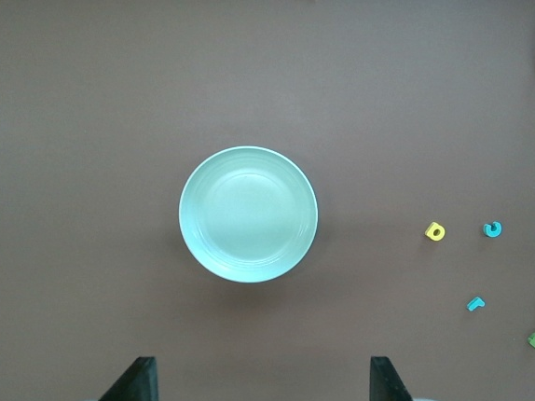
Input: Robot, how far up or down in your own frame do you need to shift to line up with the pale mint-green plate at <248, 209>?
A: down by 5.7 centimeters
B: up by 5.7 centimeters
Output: B
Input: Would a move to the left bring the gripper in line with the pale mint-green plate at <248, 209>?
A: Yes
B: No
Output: A
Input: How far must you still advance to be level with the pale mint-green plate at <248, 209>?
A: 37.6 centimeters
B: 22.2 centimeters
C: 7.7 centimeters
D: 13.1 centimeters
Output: A
